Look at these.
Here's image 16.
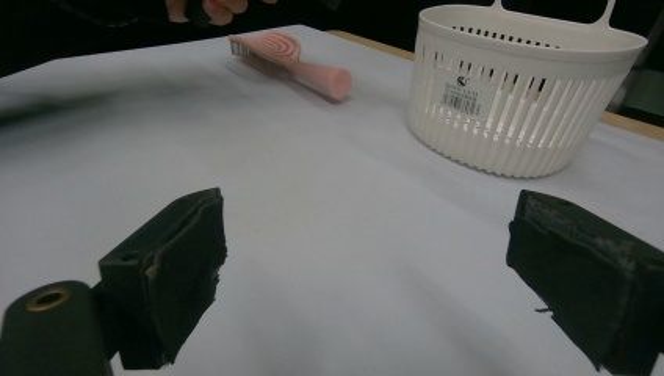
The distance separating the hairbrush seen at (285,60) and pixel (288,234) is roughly 27.2 cm.
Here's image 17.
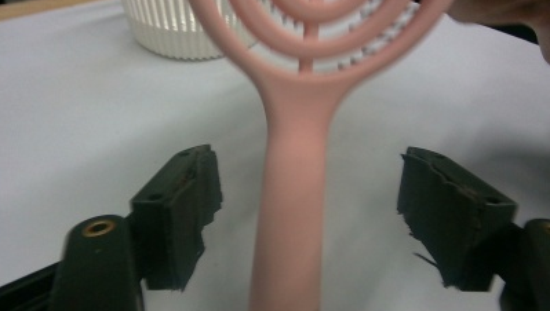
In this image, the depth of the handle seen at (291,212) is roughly 10.3 cm.
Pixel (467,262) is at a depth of 7.5 cm.
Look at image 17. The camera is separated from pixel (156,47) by 28.6 cm.
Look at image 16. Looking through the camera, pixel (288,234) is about 21.6 cm away.
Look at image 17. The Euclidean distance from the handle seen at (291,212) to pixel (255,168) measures 10.6 cm.
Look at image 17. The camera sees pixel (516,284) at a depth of 6.7 cm.
